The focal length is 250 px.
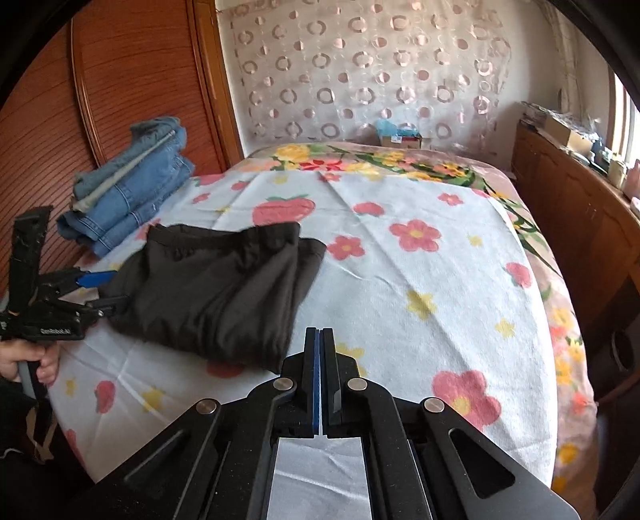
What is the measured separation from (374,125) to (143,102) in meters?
1.637

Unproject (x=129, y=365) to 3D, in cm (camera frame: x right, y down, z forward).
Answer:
(-21.2, 9.2, 23.3)

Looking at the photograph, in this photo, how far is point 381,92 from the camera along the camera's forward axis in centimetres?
154.2

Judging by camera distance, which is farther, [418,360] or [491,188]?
[491,188]

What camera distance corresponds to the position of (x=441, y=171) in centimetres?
113.8

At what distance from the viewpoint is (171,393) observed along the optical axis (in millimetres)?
212

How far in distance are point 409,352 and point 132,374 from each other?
292 mm

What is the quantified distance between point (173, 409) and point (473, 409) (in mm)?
271

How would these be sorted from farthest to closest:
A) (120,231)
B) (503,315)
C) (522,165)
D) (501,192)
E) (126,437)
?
1. (522,165)
2. (501,192)
3. (120,231)
4. (503,315)
5. (126,437)

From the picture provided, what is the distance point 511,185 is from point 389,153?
0.723m

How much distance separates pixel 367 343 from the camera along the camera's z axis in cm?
23.9

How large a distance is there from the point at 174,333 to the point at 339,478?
0.188 metres

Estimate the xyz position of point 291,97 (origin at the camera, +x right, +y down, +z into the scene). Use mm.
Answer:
(-200, -1497, 1718)

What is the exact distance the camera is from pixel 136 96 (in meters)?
0.673

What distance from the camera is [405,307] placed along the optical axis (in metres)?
0.263

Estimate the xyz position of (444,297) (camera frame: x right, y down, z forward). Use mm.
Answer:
(143, 14, 267)

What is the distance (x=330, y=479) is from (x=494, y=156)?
231.8 cm

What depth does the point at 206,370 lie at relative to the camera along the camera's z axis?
0.752ft

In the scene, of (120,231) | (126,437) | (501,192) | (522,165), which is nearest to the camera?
(126,437)

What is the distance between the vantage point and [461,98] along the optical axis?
1363 mm

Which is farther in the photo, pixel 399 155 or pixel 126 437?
pixel 399 155

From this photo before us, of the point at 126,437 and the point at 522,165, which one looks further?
the point at 522,165

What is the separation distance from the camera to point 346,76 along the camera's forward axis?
1501 millimetres
